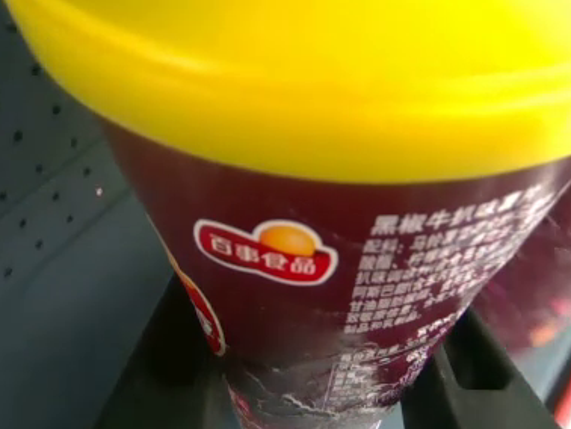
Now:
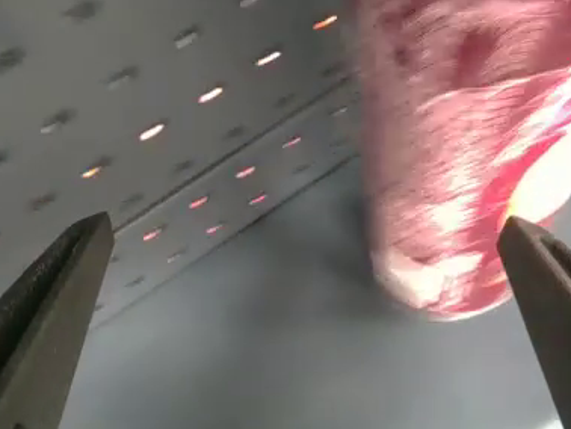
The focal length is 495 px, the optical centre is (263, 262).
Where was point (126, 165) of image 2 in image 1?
out of view
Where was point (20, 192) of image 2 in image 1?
out of view
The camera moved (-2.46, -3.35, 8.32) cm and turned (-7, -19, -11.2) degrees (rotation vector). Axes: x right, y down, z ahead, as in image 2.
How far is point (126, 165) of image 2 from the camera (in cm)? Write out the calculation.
Match in image 1: out of view, so can't triangulate
Depth: about 18.6 cm
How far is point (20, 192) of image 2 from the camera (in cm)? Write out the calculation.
Match in image 1: out of view, so can't triangulate
Depth: about 16.9 cm
